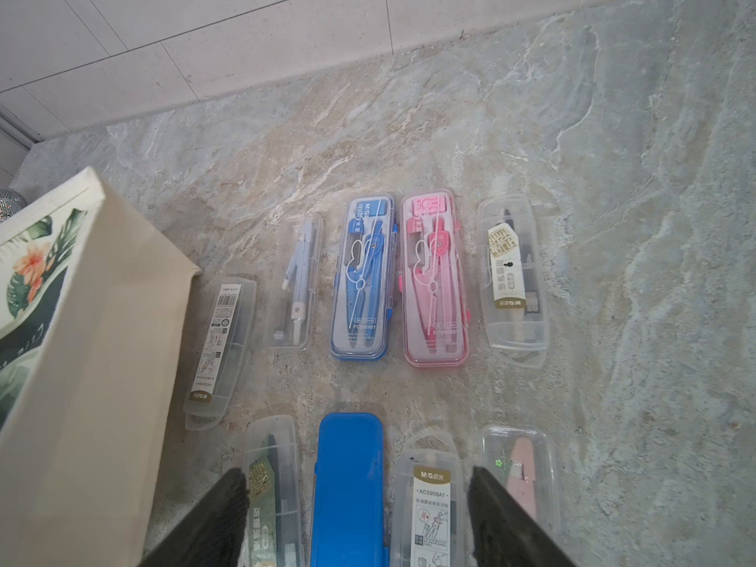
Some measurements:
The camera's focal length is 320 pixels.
| the pink case seen at <436, 313> tip-to-tip length (millimeters) | 153 |
| gripper opening for the pink case seen at <436, 313> (millimeters) | 54 |
| the solid blue case seen at <348, 516> distance to camera (millimeters) | 227 |
